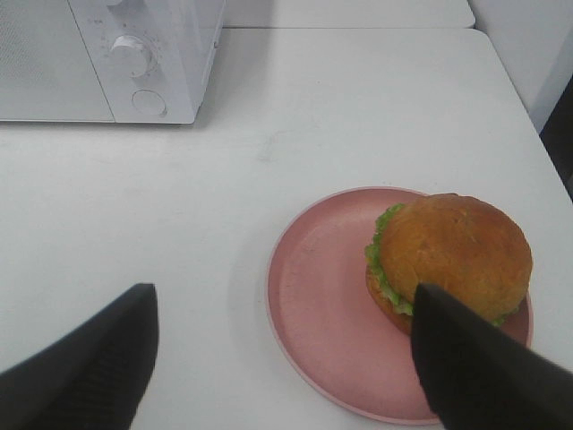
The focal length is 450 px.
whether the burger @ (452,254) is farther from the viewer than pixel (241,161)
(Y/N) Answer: N
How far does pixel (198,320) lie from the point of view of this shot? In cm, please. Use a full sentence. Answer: In this image, the depth of pixel (198,320) is roughly 37.6 centimeters.
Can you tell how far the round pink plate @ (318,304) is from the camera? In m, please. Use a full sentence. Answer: The camera sees the round pink plate @ (318,304) at a depth of 0.377 meters.
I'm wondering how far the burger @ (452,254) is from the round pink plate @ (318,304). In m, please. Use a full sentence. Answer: The direct distance between the round pink plate @ (318,304) and the burger @ (452,254) works out to 0.125 meters.
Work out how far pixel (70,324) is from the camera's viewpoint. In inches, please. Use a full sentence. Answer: In this image, the depth of pixel (70,324) is roughly 14.8 inches.
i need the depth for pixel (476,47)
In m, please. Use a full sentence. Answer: From where the picture was taken, pixel (476,47) is about 0.651 meters away.
